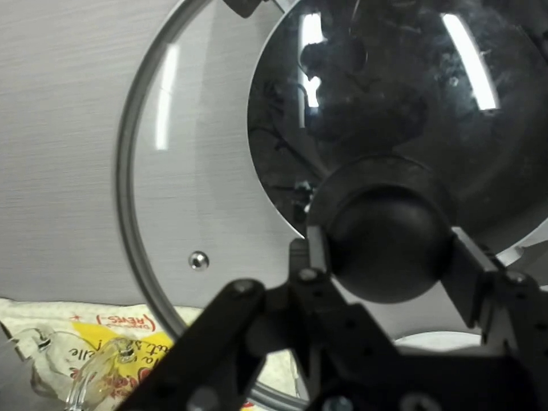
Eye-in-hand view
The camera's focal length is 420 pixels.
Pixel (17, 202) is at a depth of 62.4 cm.
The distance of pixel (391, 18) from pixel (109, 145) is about 42.6 cm.
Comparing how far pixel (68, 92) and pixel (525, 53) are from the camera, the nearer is pixel (525, 53).
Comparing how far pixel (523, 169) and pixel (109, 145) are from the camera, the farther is pixel (109, 145).
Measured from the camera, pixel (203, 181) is 50.8 cm away.
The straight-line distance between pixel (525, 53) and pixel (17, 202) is 65.4 cm.
